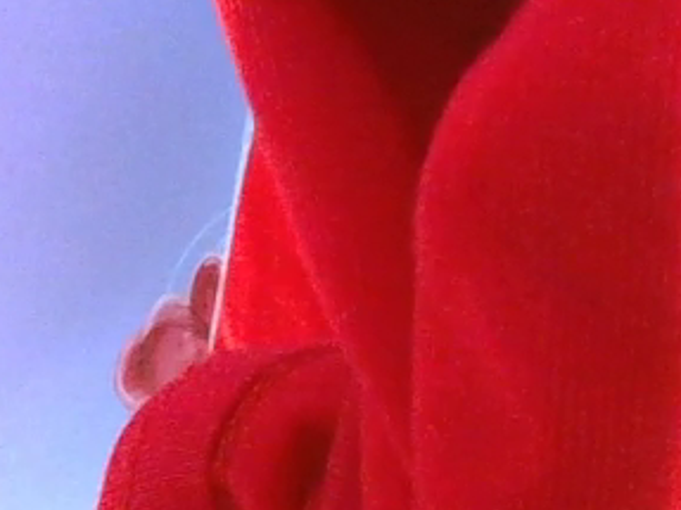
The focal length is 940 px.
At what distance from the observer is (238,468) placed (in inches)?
3.37

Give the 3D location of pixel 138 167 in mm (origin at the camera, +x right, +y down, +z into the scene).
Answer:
(-61, -26, 301)

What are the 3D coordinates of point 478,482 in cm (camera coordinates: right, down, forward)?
(1.0, 1.7, 6.8)

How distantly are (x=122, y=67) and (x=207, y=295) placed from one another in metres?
0.082

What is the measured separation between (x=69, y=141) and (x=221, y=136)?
66mm

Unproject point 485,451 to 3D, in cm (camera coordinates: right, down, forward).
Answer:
(1.1, 1.5, 6.9)

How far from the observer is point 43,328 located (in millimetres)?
282

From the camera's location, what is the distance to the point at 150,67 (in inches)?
11.63

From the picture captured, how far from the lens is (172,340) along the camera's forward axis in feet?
1.074

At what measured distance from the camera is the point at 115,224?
0.973 feet

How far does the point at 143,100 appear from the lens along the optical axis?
29.5cm

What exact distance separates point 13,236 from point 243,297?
7.2 centimetres

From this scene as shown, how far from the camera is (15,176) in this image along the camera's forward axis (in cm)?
26.5

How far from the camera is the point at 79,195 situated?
0.282m

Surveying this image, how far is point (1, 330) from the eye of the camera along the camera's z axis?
0.270 m
